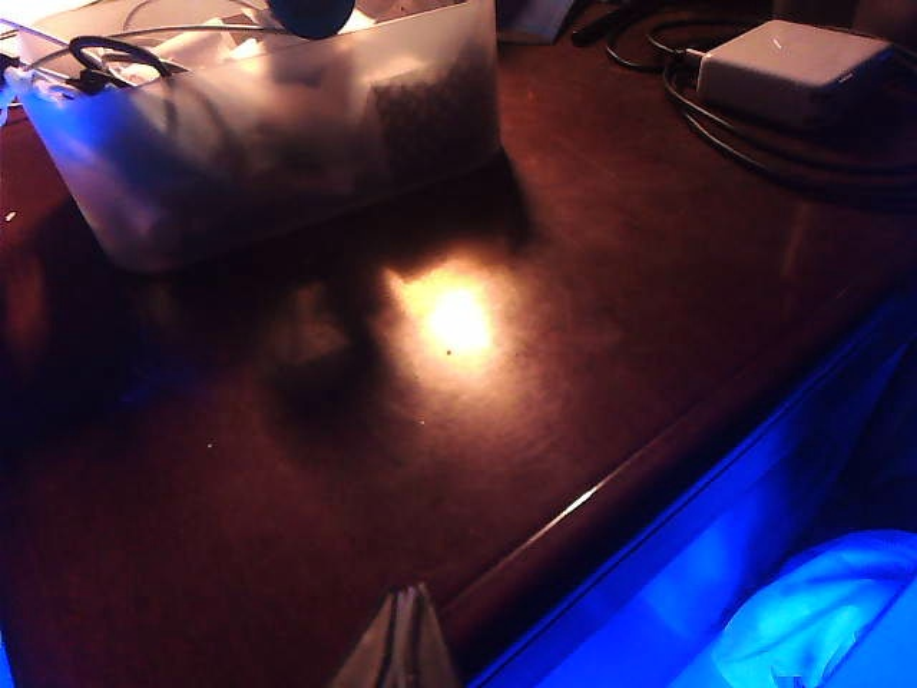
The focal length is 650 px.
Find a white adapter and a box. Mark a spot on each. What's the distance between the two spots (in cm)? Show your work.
White adapter: pixel (790, 65), depth ≈ 36.2 cm
Box: pixel (288, 159), depth ≈ 30.5 cm
Offset in the image plane ≈ 27.0 cm
Depth offset = 36.2 − 30.5 = 5.7 cm
Total distance = √(offset in the image plane² + depth offset²) = √(27.0² + 5.7²) = 27.6 cm
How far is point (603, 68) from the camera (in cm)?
44.7
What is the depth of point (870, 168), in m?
0.33
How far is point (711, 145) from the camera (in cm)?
35.8
